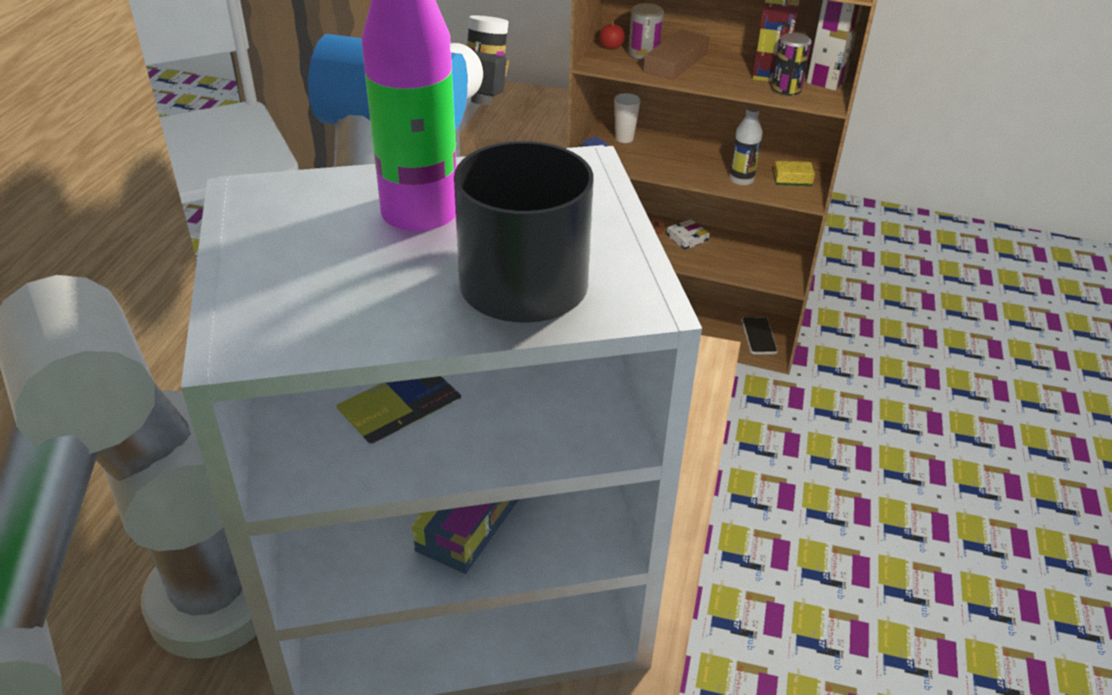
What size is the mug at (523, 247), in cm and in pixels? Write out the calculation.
Real span ≈ 12.5 cm
Edges: (523, 141), (523, 321)
Span in the image = 321 - 141 = 180 px
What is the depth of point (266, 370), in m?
0.624
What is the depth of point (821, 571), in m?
2.133
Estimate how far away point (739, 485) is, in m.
2.315
